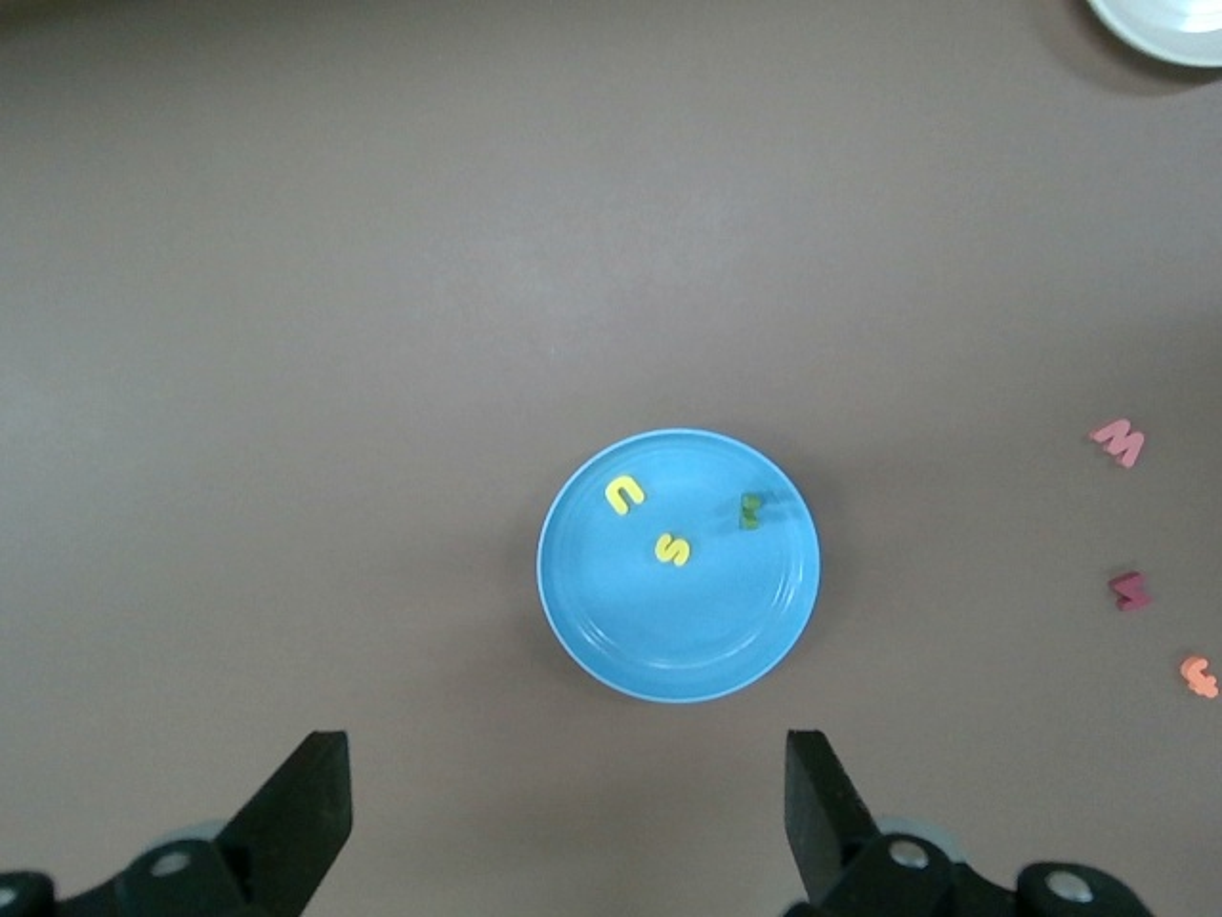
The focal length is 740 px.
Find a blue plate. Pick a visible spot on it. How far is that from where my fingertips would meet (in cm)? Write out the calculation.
Where the fingertips would meet: pixel (570, 746), depth ≈ 16.4 cm
Blue plate: pixel (676, 602), depth ≈ 53.9 cm
Forward = object depth − fingertip depth = 53.9 − 16.4 = 37.5 cm
Right of the fingertips ≈ 5.4 cm
Down from the fingertips ≈ 3.6 cm
Distance = √(forward² + right² + down²) = √(37.5² + 5.4² + 3.6²) = 38.1 cm
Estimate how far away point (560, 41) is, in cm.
49.7
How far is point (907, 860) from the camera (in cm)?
10.2
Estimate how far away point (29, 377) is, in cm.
53.6
